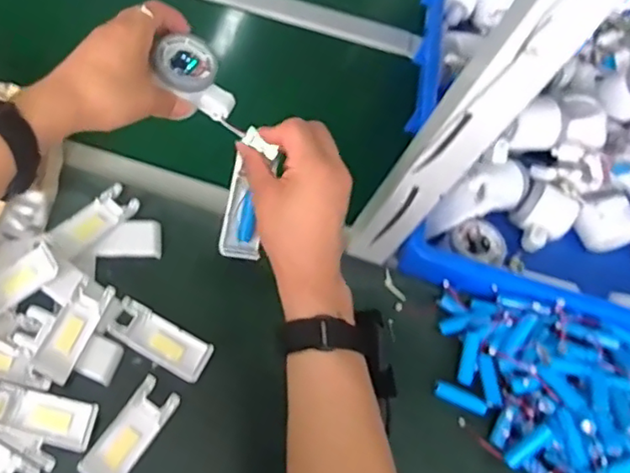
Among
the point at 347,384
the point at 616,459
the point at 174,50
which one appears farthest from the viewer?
the point at 616,459

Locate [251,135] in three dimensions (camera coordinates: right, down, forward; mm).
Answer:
(-57, -88, 520)

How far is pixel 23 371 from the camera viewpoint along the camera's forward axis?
1.755 feet

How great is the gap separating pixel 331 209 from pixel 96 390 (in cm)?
29.9

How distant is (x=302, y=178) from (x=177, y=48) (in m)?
0.164

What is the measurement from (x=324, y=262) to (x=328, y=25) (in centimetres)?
56.1

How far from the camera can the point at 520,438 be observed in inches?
25.25

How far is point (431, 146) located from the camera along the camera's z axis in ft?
1.721

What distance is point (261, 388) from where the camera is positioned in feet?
2.084

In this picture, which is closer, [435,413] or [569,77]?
[435,413]

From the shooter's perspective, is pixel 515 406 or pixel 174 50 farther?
pixel 515 406

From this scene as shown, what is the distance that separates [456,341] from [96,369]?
1.237ft

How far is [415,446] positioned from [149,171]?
425mm

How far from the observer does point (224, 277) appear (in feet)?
2.221

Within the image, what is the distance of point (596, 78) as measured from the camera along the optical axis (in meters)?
0.858

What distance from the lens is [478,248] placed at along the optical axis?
27.45 inches

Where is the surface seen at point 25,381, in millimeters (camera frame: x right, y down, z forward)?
(-277, 141, 532)

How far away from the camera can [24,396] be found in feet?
1.724

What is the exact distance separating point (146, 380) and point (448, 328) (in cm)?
32.3

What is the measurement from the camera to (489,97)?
46.5 centimetres

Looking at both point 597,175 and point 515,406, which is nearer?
point 515,406

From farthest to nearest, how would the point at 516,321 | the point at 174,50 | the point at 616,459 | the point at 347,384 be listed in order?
the point at 516,321
the point at 616,459
the point at 174,50
the point at 347,384

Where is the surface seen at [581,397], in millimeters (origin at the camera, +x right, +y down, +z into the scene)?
(239, 150, 639)
